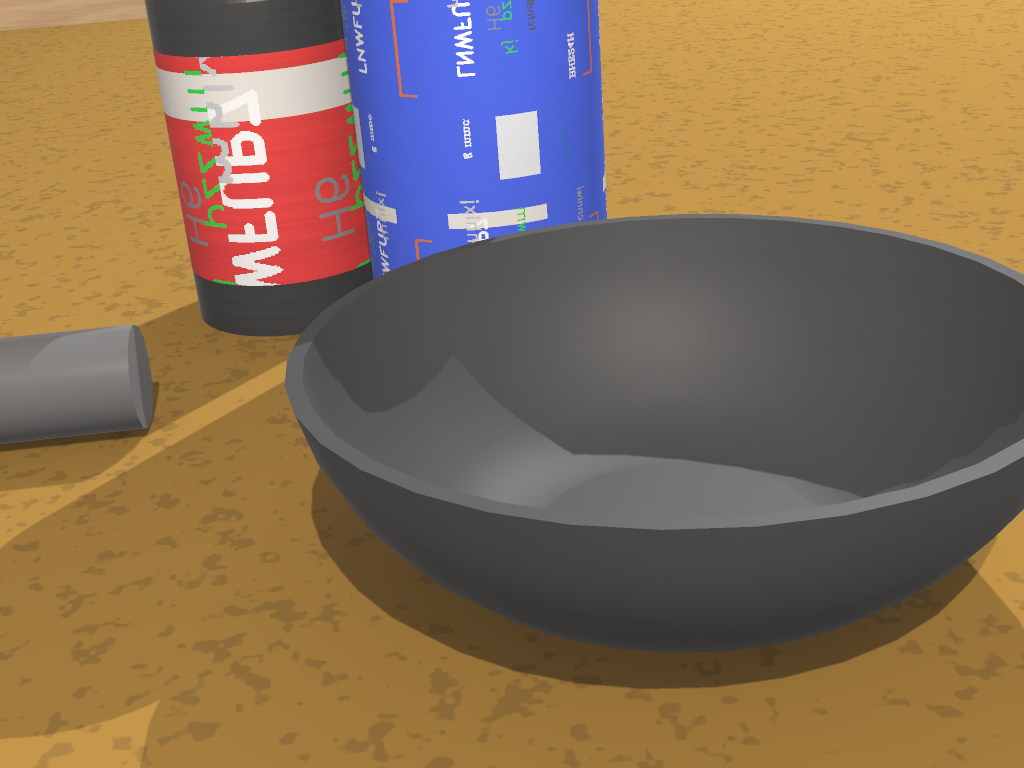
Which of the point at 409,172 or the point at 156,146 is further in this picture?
the point at 156,146

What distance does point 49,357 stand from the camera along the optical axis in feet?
0.969

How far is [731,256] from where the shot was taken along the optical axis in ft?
0.939

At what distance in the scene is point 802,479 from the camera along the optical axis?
25.8cm

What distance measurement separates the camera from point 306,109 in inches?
13.38

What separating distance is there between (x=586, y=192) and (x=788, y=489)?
0.101 metres

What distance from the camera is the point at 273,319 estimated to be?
1.180 ft

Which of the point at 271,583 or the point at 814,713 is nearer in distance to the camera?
the point at 814,713

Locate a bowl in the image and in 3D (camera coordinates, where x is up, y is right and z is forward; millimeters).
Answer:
[676,422], at (-8, 35, 280)

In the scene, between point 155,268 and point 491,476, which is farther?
point 155,268

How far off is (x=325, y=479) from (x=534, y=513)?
0.384 ft

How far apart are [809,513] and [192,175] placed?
0.232m

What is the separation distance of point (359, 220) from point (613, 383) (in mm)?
110

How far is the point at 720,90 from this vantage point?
2.009 ft

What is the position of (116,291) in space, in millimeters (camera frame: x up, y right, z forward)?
(29, -124, 407)

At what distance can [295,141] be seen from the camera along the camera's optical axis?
341 millimetres

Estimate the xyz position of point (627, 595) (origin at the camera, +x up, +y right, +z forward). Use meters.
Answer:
(-0.029, 0.016, 0.177)

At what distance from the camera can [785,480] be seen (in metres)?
0.259
